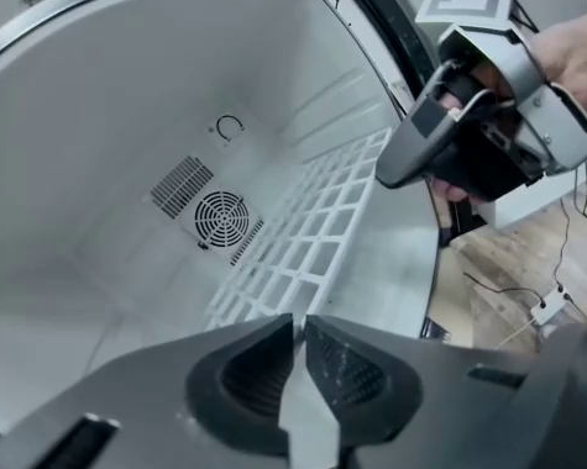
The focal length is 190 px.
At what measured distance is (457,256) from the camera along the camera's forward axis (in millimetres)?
889

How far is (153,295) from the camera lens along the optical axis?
20.8cm

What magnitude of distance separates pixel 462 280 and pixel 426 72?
1.065ft

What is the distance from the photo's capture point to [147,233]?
0.207 metres

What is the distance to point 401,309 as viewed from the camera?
0.258 metres

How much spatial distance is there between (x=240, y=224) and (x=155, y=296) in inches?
6.18

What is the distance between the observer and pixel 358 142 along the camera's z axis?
234 millimetres

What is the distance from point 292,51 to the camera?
17.3cm

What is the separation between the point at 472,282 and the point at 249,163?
1.197 metres

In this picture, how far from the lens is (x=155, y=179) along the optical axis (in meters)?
0.211

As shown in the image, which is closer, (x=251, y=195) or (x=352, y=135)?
(x=352, y=135)

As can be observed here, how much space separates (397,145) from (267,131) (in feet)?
0.836

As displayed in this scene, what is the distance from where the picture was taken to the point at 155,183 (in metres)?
0.211

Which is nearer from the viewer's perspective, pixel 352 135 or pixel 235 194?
pixel 352 135

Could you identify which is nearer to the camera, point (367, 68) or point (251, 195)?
point (367, 68)

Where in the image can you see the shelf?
[304, 236]

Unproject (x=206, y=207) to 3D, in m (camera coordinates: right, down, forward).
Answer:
(-0.123, -0.037, 0.251)

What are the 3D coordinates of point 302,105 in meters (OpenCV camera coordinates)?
(0.011, -0.188, 0.236)
